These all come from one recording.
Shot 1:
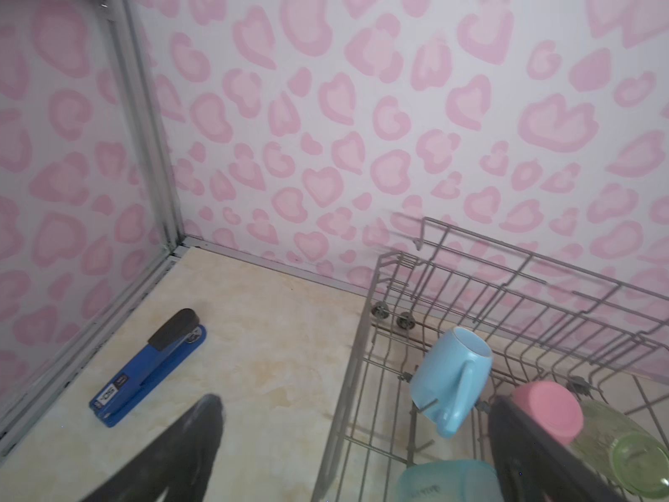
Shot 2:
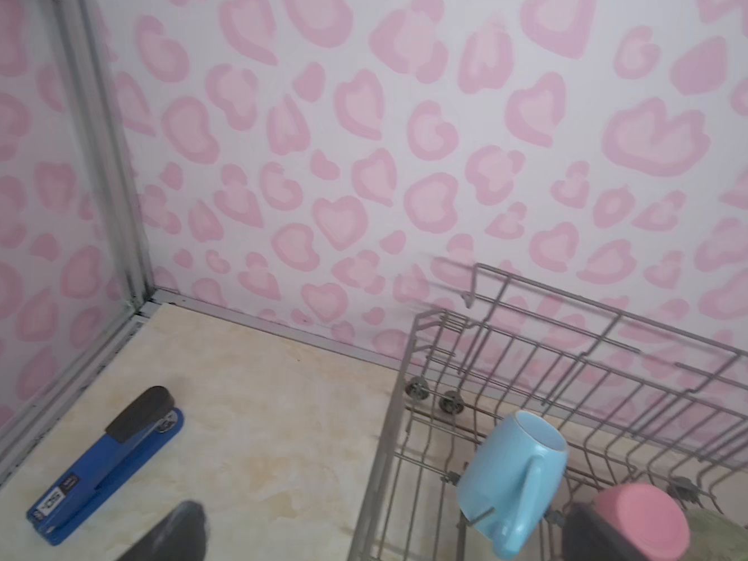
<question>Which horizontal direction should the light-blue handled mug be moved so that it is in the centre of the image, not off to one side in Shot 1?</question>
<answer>left</answer>
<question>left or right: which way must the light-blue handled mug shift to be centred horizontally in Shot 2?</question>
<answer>left</answer>
